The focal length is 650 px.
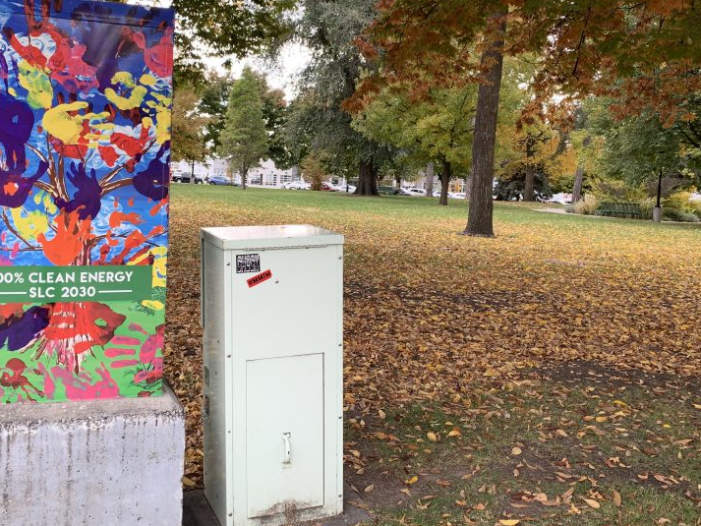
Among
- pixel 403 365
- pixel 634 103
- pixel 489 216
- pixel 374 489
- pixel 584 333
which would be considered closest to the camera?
pixel 374 489

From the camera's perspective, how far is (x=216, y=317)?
3087mm

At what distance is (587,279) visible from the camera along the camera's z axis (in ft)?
36.4

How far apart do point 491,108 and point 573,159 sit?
36.9 m

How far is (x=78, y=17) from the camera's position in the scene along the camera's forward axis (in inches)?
102

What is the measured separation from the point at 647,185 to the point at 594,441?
35784mm

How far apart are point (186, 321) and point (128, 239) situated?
13.7 feet

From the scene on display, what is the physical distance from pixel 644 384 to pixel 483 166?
11578 mm

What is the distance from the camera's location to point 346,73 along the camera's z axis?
36.6m

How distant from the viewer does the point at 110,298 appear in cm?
280

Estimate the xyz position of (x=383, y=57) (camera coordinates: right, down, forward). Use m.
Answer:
(0.49, -3.03, 9.45)

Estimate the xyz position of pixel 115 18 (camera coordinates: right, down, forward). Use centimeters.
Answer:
(-99, -104, 264)

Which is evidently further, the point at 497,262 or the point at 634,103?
the point at 497,262

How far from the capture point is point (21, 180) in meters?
2.62

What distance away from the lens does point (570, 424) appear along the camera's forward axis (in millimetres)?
4844

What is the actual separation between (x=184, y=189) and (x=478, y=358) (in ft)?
116

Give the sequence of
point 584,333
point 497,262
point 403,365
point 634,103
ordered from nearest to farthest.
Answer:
point 403,365 → point 584,333 → point 634,103 → point 497,262

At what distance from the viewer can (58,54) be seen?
2.60 meters

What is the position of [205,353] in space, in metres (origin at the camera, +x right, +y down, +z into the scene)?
(-0.74, 0.46, 3.33)

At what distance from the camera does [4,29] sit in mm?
2508

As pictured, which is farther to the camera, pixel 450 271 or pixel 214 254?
pixel 450 271

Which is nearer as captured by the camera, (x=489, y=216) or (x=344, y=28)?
(x=489, y=216)

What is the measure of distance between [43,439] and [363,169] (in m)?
42.4
